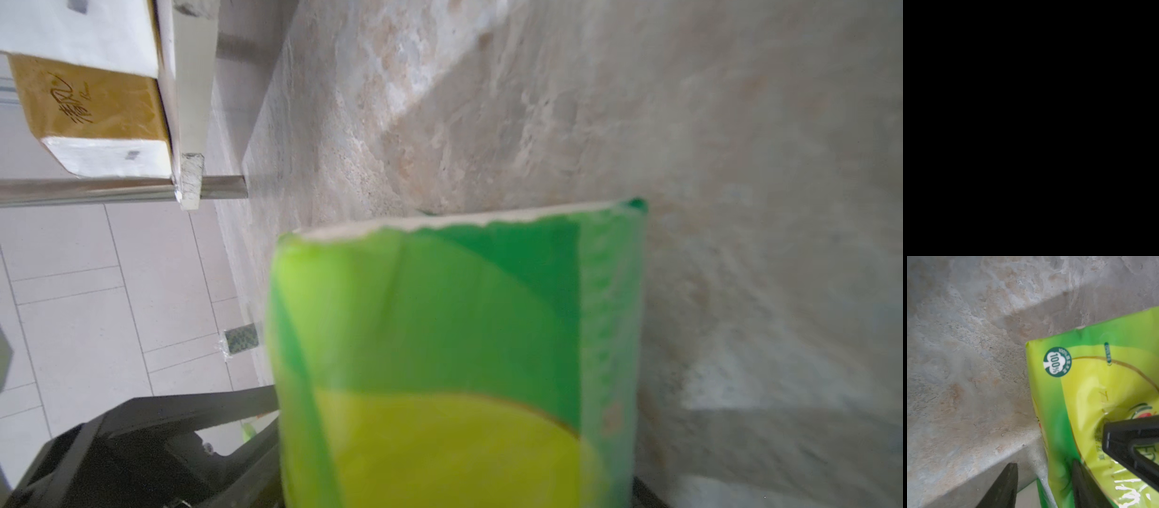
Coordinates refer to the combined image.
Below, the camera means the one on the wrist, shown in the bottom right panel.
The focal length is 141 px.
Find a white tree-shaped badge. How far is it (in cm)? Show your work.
Position in the image: (1056, 361)
Edges: (1044, 358), (1070, 365)
Apparent size = √((1070 − 1044)² + (365 − 358)²) = 27 px
Actual size ≈ 1.8 cm
Distance = focal length × actual size ÷ apparent size = 141 × 1.8 ÷ 27 = 9.4 cm
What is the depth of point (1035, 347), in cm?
9.0
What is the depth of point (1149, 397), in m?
0.090
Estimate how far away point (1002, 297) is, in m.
0.120
